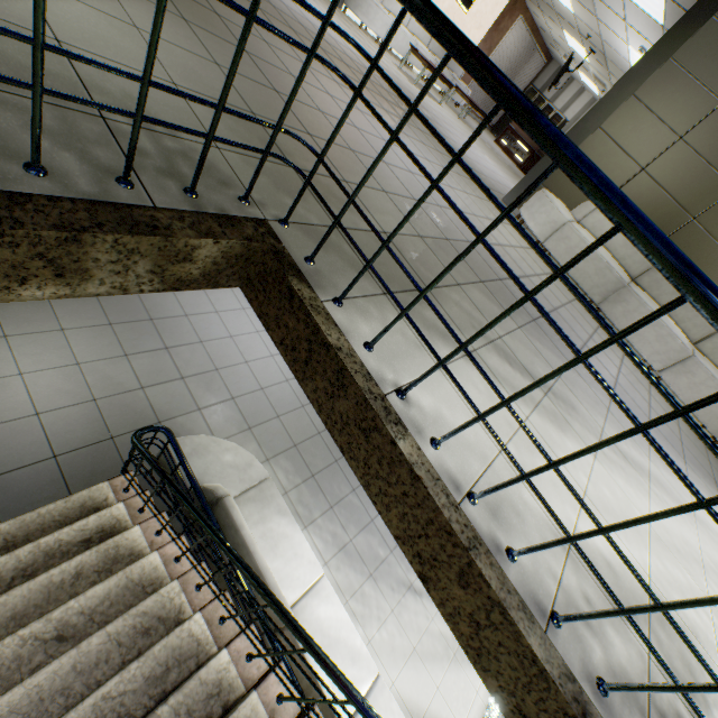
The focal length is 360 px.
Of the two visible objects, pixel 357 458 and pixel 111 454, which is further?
pixel 111 454

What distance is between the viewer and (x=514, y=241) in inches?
197

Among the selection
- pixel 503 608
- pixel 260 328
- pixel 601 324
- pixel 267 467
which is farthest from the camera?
pixel 260 328

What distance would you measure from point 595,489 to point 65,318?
560 cm

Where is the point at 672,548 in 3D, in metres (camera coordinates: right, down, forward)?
(2.00, 1.21, 2.29)

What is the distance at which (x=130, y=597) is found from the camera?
278cm

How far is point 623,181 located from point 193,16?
5926mm

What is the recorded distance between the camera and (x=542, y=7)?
10.8 meters

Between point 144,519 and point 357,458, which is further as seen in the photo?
point 144,519

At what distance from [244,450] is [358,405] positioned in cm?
307

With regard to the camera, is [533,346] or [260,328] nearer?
[533,346]

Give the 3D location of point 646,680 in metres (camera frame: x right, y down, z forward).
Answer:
(1.15, 1.28, 1.43)

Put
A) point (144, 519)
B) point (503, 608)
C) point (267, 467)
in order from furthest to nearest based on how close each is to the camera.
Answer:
point (267, 467), point (144, 519), point (503, 608)

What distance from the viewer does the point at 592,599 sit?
4.99ft

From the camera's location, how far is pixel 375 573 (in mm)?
4844

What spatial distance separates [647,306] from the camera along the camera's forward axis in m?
4.90

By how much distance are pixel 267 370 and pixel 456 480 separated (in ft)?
15.3

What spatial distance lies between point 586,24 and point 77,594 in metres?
14.3

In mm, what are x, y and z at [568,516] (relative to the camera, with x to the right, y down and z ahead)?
(1036, 781, 1778)

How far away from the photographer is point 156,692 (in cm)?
234

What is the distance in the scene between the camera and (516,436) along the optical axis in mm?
1927

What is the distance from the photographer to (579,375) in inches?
127

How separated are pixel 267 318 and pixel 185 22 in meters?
2.42
